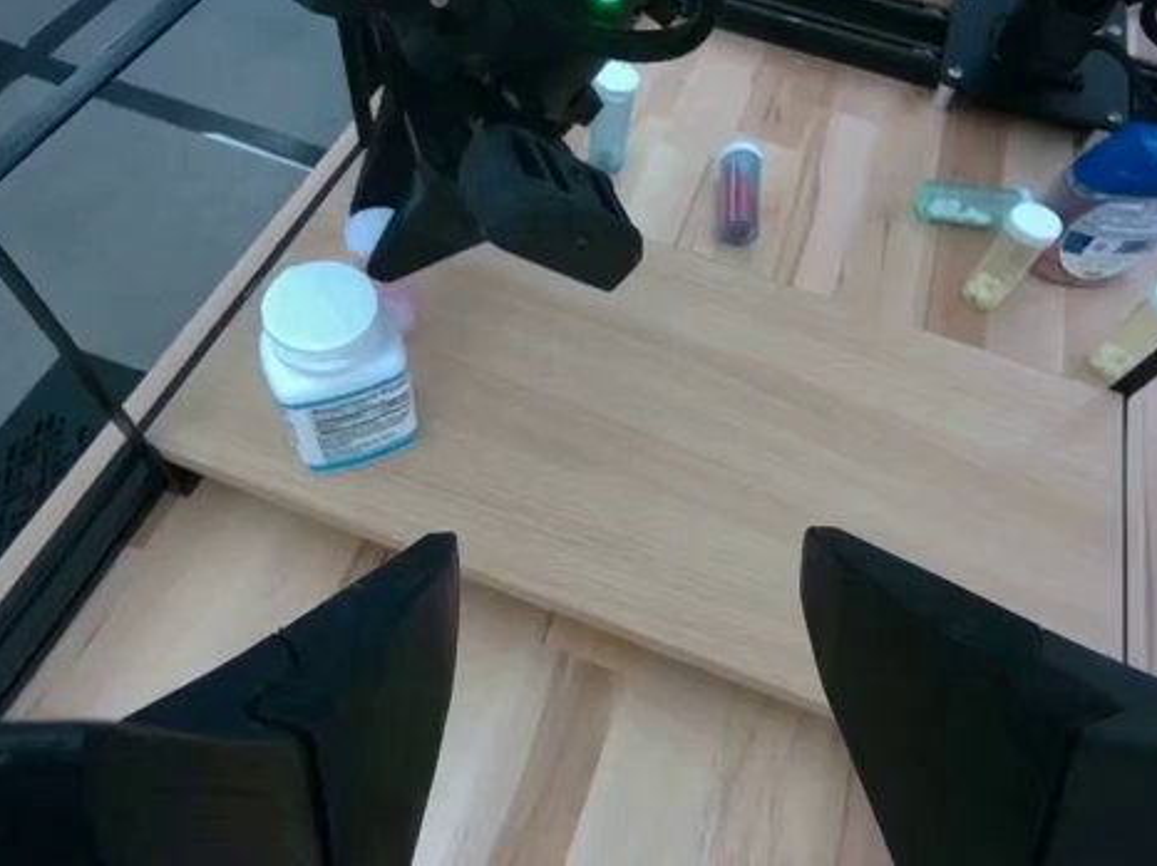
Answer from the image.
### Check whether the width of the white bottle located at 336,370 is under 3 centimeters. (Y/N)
N.

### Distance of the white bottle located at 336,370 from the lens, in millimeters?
274 millimeters.

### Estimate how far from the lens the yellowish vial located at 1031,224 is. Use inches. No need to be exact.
16 inches.

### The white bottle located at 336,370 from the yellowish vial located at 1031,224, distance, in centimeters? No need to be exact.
36 centimeters.

